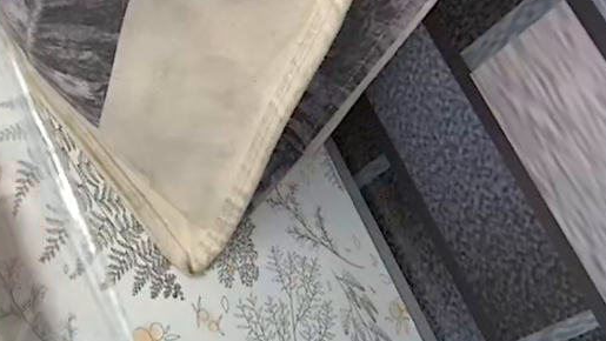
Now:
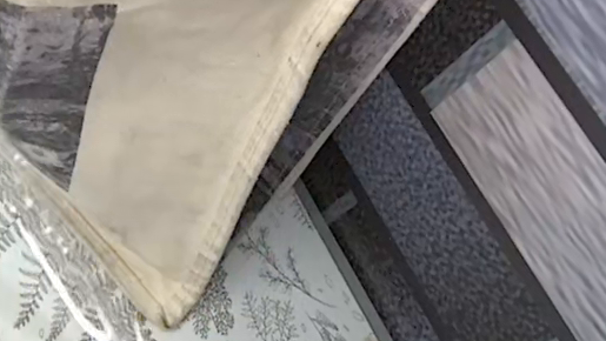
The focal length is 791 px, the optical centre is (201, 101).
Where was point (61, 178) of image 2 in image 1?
[92, 112]
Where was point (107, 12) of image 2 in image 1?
out of view
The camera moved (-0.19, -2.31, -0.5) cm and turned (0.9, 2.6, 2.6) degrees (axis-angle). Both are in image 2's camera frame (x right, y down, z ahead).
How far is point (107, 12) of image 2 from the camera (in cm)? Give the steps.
In image 1: out of view, so can't triangulate
Depth ≈ 30.9 cm
